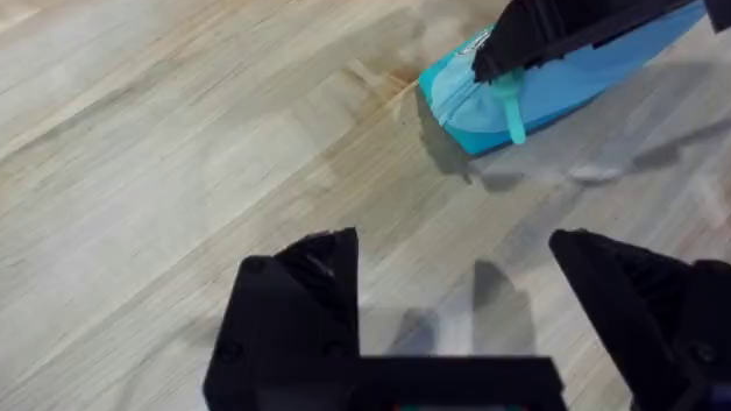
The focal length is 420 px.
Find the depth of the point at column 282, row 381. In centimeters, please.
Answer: about 11.0 centimeters
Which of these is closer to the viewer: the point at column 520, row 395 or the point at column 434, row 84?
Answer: the point at column 520, row 395
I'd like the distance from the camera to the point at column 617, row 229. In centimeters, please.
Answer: about 32.9 centimeters
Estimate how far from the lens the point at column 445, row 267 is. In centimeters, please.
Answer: about 30.6 centimeters
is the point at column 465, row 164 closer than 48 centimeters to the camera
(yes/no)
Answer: yes
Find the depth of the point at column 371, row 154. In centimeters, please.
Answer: about 32.5 centimeters
